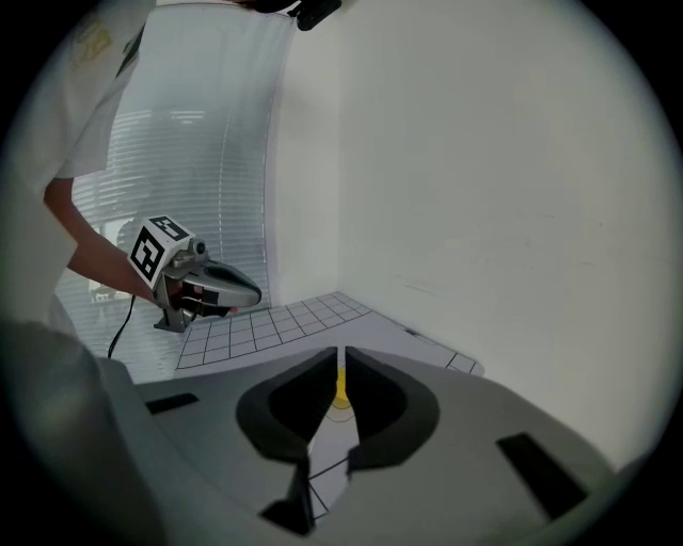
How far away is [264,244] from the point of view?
52.6cm

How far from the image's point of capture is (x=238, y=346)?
1.133ft

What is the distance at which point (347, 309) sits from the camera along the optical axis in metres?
0.561

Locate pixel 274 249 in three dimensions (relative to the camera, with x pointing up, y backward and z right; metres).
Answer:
(0.074, -0.533, -0.235)

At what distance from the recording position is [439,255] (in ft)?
1.130

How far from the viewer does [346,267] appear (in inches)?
25.52

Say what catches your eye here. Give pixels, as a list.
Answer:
- corn cob [339, 397]

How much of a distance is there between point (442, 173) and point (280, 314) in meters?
0.617

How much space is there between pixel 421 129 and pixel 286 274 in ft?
2.010

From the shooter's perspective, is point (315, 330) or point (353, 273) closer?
point (315, 330)

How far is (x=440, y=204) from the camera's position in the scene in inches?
12.68

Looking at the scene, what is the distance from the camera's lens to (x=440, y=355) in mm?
318

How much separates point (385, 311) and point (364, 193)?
15.88 inches

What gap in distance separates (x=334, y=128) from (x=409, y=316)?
785mm

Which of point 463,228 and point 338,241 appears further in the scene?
point 338,241

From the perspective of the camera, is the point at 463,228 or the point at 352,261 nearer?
the point at 463,228

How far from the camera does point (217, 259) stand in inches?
17.68

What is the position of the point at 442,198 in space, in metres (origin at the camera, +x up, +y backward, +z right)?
(0.162, -0.315, 0.227)
